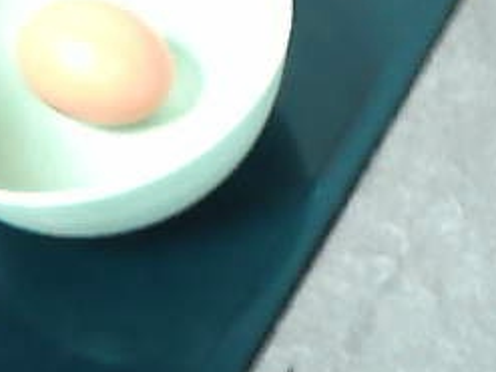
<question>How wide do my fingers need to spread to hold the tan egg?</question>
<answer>About 56 millimetres.</answer>
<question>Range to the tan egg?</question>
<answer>About 304 millimetres.</answer>
